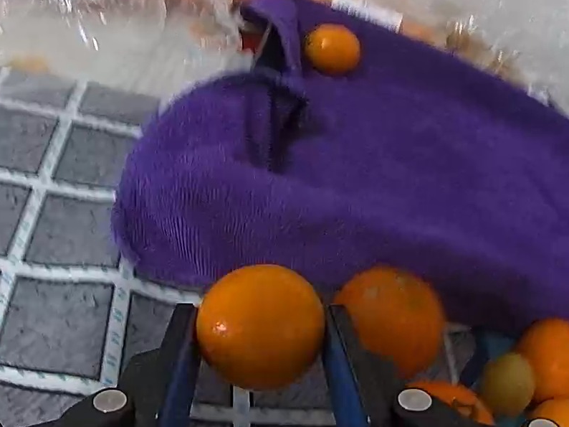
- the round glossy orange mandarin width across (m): 0.032
